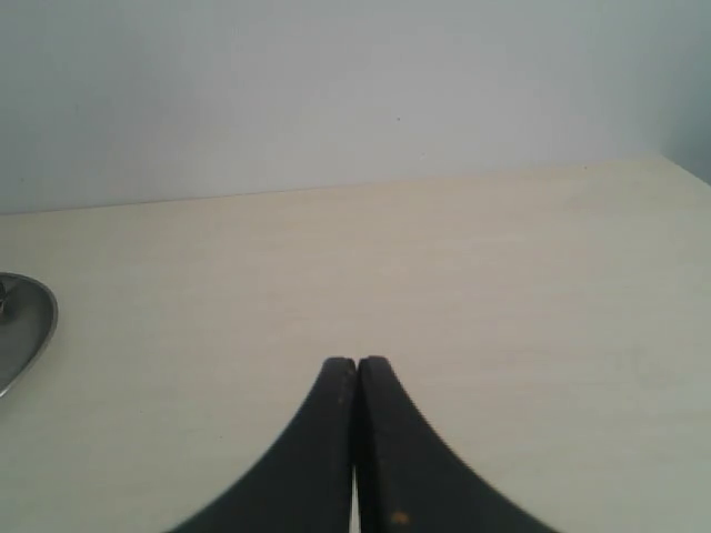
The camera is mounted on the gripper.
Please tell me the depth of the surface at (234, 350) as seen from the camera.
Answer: 427 mm.
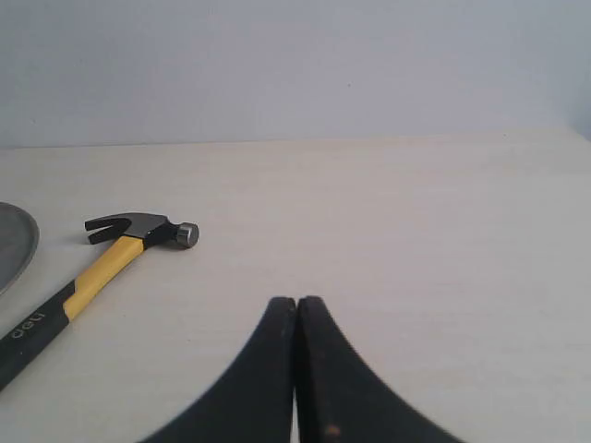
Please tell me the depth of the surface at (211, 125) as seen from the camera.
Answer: 682 mm.
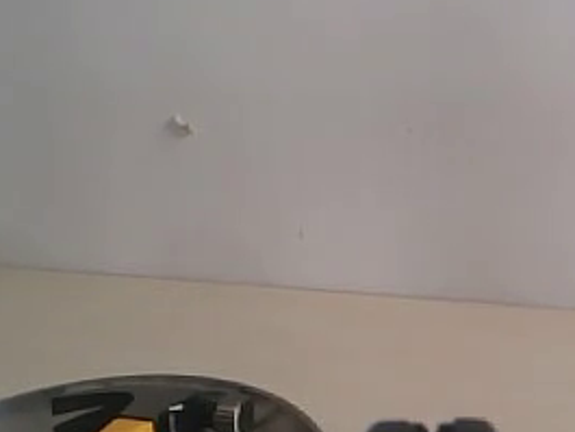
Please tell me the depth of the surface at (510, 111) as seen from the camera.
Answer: 693 mm.
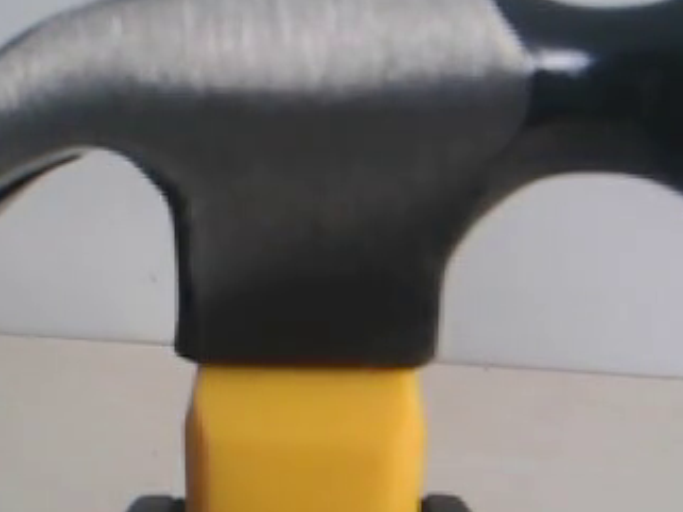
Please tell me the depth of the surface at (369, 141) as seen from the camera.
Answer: 91 mm.
